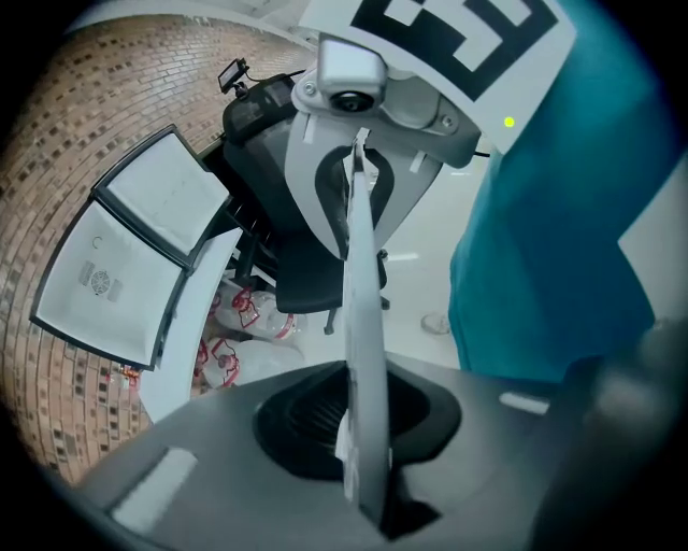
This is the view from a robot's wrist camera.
- Work out whether the spot at <221, 316> or the spot at <314, 223> is the more distant one.
(A) the spot at <314, 223>
(B) the spot at <221, 316>
- (B) the spot at <221, 316>
- Work out whether the spot at <393, 178> or the spot at <302, 281> is the more distant one.
(A) the spot at <302, 281>
(B) the spot at <393, 178>
- (A) the spot at <302, 281>
- Work out whether the spot at <261, 352> or the spot at <299, 359> is the more distant one.
(A) the spot at <299, 359>
(B) the spot at <261, 352>
- (A) the spot at <299, 359>
- Can you estimate how far the spot at <299, 359> is from the spot at <314, 223>?
(A) 98.3 cm
(B) 67.7 cm
- (A) 98.3 cm
- Estimate the real-world distance between the spot at <393, 178> and the spot at <302, 281>.
(A) 41.8 cm
(B) 17.4 cm
(C) 64.8 cm
(D) 26.9 cm
- (C) 64.8 cm
- distance from camera to the spot at <249, 307>?
(A) 14.7 cm
(B) 32.1 cm
(C) 70.0 cm
- (C) 70.0 cm
- What distance separates the spot at <249, 307> from the spot at <261, 352>?
(A) 46.9 cm
(B) 10.4 cm
(C) 22.1 cm
(D) 99.8 cm
- (C) 22.1 cm
